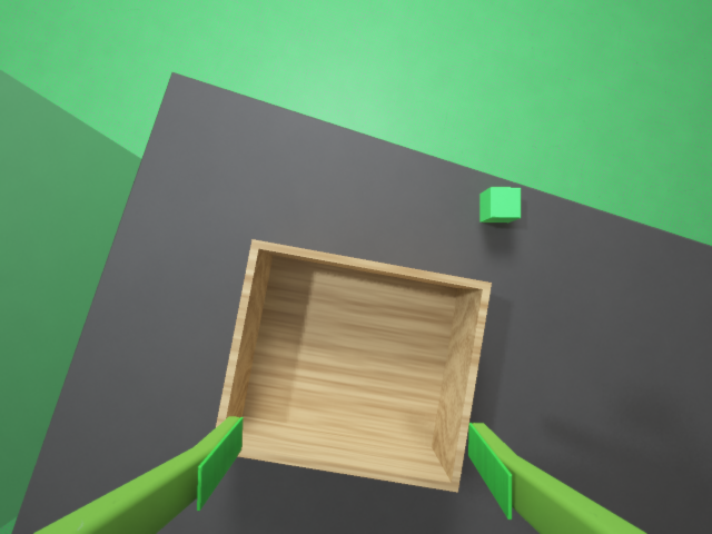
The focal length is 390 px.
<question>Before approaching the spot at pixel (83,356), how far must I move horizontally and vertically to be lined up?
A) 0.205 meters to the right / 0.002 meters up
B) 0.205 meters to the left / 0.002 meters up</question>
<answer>B)</answer>
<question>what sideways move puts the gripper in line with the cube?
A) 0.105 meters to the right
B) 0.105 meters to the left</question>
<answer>A)</answer>
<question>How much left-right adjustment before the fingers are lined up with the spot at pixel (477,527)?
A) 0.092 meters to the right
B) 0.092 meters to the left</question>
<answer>A)</answer>
